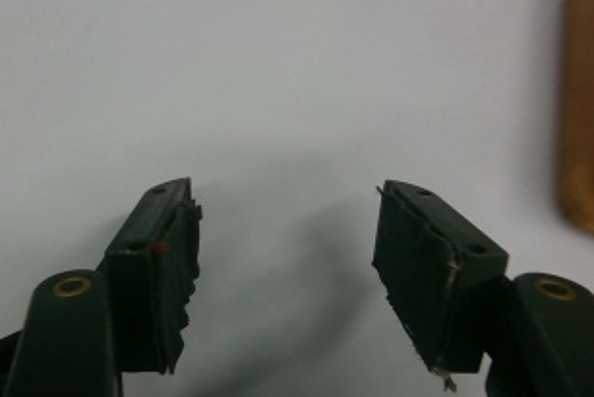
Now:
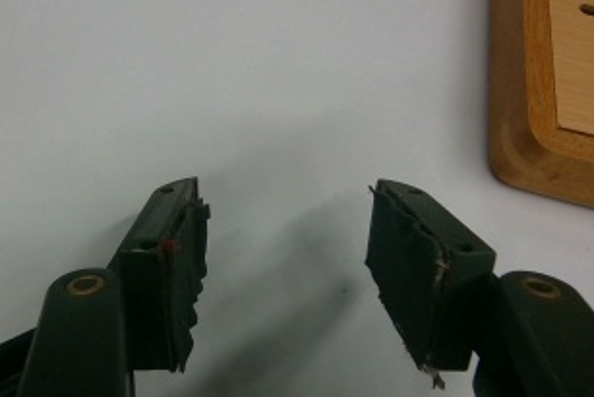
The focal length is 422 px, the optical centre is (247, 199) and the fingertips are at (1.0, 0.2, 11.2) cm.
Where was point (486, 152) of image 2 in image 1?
[555, 192]
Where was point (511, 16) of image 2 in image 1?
[586, 62]
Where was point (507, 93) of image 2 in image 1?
[582, 136]
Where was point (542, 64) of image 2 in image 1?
out of view
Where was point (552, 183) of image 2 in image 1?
out of view
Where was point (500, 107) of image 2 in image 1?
[571, 149]
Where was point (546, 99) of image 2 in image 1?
out of view
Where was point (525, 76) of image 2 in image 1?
out of view
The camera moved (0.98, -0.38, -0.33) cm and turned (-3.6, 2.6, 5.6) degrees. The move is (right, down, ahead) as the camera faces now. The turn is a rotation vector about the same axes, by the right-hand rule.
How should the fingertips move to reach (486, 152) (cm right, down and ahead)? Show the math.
Match in image 1: (555, 192)
Lens distortion: small
Without the rotation = (555, 192) rotated by (3.6, -2.6, -5.6) degrees = (525, 138)
Shift in x = 525 - 486 = 39 px
Pixels from centre = 525 - 247 = 278 px
Depth = (focal length * move right - pixels from centre * move ahead) / shift = (422 * 0.98 - 278 * (-0.33)) / 39 = (413.56 - (-91.74)) / 39 = 505.3 / 39 = 13.0 cm
Right of the camera = (x - centre x) * depth / focal length = (486 - 247) * 13.0 / 422 = 7.4 cm
Down from the camera = (y - centre y) * depth / focal length = (152 - 199) * 13.0 / 422 = -1.4 cm
Offset = (right, down, depth) - fingertips = (7.4, -1.4, 13.0) - (1.0, 0.2, 11.2) = (6.4, -1.6, 1.8) cm
Between the fingers? no
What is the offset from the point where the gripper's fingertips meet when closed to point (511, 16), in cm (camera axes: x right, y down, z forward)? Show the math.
Match in image 1: (586, 62)
Lens distortion: small
Without the rotation = (586, 62) rotated by (3.6, -2.6, -5.6) degrees = (548, 6)
Shift in x = 548 - 511 = 37 px
Pixels from centre = 548 - 247 = 301 px
Depth = (focal length * move right - pixels from centre * move ahead) / shift = (422 * 0.98 - 301 * (-0.33)) / 37 = (413.56 - (-99.33)) / 37 = 512.89 / 37 = 13.9 cm
Right of the camera = (x - centre x) * depth / focal length = (511 - 247) * 13.9 / 422 = 8.7 cm
Down from the camera = (y - centre y) * depth / focal length = (16 - 199) * 13.9 / 422 = -6.0 cm
Offset = (right, down, depth) - fingertips = (8.7, -6.0, 13.9) - (1.0, 0.2, 11.2) = (7.7, -6.2, 2.7) cm
Between the fingers? no
